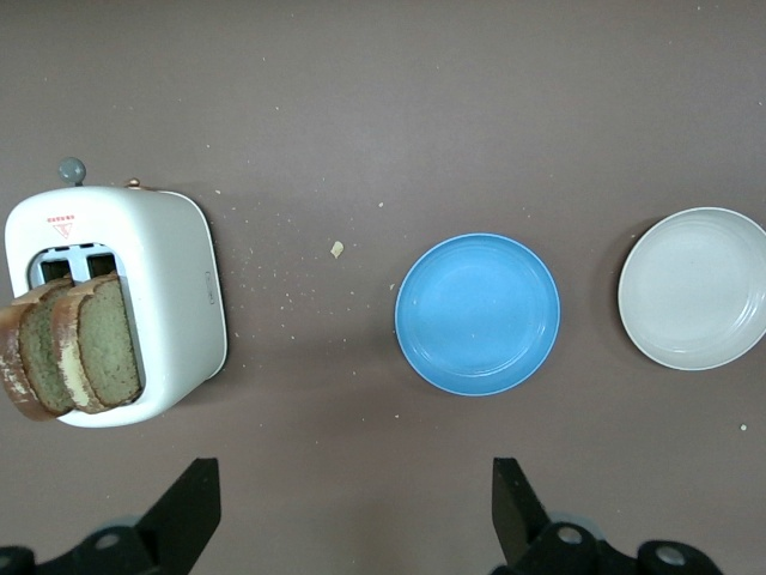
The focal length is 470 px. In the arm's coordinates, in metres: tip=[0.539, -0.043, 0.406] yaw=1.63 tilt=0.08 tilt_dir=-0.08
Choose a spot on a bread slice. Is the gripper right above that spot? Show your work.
Bread slice: pixel (32, 382)
Where the gripper would land: (382, 286)
Offset right in the picture ~ -0.265 m
Offset up in the picture ~ -0.034 m
Picture right, in the arm's axes = (cos(yaw), sin(yaw)) = (cos(1.63), sin(1.63)) = (-0.059, 0.998)
Picture up, in the arm's axes = (-sin(yaw), cos(yaw)) = (-0.998, -0.059)
Move = offset right * picture right + offset up * picture up = -0.265 * (-0.059, 0.998) + (-0.034) * (-0.998, -0.059) = (0.050, -0.262) m
Goal = tip + move = (0.539, -0.043) + (0.050, -0.262) = (0.589, -0.305) m
Length of the move = sqrt(0.050**2 + (-0.262)**2) = 0.267 m
Lined up (within 0.02 m)? 0.267 >= 0.02, so no
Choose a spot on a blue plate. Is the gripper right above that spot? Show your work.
Blue plate: pixel (476, 302)
Where the gripper would land: (382, 286)
Offset right in the picture ~ 0.116 m
Offset up in the picture ~ -0.021 m
Picture right, in the arm's axes = (cos(yaw), sin(yaw)) = (cos(1.63), sin(1.63)) = (-0.059, 0.998)
Picture up, in the arm's axes = (-sin(yaw), cos(yaw)) = (-0.998, -0.059)
Move = offset right * picture right + offset up * picture up = 0.116 * (-0.059, 0.998) + (-0.021) * (-0.998, -0.059) = (0.014, 0.117) m
Goal = tip + move = (0.539, -0.043) + (0.014, 0.117) = (0.553, 0.074) m
Length of the move = sqrt(0.014**2 + 0.117**2) = 0.118 m
Lined up (within 0.02 m)? 0.118 >= 0.02, so no
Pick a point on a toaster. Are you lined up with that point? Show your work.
Toaster: pixel (86, 232)
Where the gripper would land: (382, 286)
Offset right in the picture ~ -0.254 m
Offset up in the picture ~ 0.077 m
Picture right, in the arm's axes = (cos(yaw), sin(yaw)) = (cos(1.63), sin(1.63)) = (-0.059, 0.998)
Picture up, in the arm's axes = (-sin(yaw), cos(yaw)) = (-0.998, -0.059)
Move = offset right * picture right + offset up * picture up = -0.254 * (-0.059, 0.998) + 0.077 * (-0.998, -0.059) = (-0.062, -0.258) m
Goal = tip + move = (0.539, -0.043) + (-0.062, -0.258) = (0.477, -0.301) m
Length of the move = sqrt((-0.062)**2 + (-0.258)**2) = 0.265 m
Lined up (within 0.02 m)? 0.265 >= 0.02, so no
